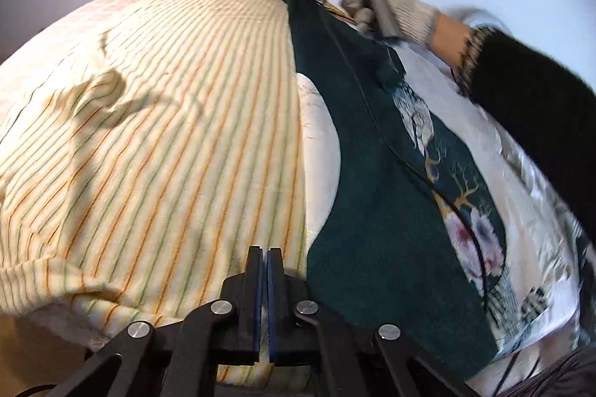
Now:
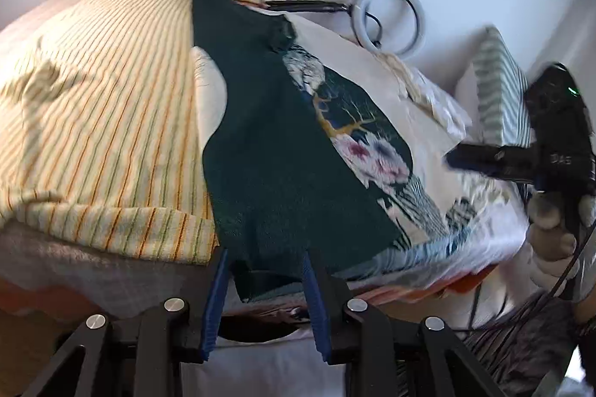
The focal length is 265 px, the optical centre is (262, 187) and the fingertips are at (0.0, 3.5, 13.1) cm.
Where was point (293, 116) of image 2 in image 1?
[408, 187]
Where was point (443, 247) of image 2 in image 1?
[511, 345]
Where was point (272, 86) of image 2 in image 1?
[386, 140]
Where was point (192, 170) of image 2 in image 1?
[297, 268]
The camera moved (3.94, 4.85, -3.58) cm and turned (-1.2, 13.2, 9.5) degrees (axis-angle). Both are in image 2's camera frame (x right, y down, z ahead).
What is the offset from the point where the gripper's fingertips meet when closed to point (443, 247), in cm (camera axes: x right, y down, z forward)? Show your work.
Same point in image 1: (511, 345)
Lens distortion: too large to triangulate
Depth ≈ 22.1 cm
Right of the camera ≈ 18.7 cm
Down from the camera ≈ 6.2 cm
Offset = (right, down, depth) - fingertips = (18.7, 6.2, 22.1) - (0.0, 3.5, 13.1) = (18.7, 2.7, 9.0) cm
Between the fingers? no
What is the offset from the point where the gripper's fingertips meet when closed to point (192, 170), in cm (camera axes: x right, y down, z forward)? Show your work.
Same point in image 1: (297, 268)
Lens distortion: small
Corrected for the turn = (297, 268) rotated by (1.2, -13.2, -9.5) degrees = (248, 260)
Disparity in y = 260 - 170 = 90 px
Pixels from centre = 260 - 187 = 73 px
Depth = (focal length · move down - pixels from centre · move ahead) / disparity = (265 · 4.85 - 73 · (-3.58)) / 90 = (1285.25 - (-261.34)) / 90 = 1546.59 / 90 = 17.2 cm
Right of the camera ≈ -4.7 cm
Down from the camera ≈ -1.1 cm
Offset = (right, down, depth) - fingertips = (-4.7, -1.1, 17.2) - (0.0, 3.5, 13.1) = (-4.7, -4.6, 4.1) cm
Between the fingers? no
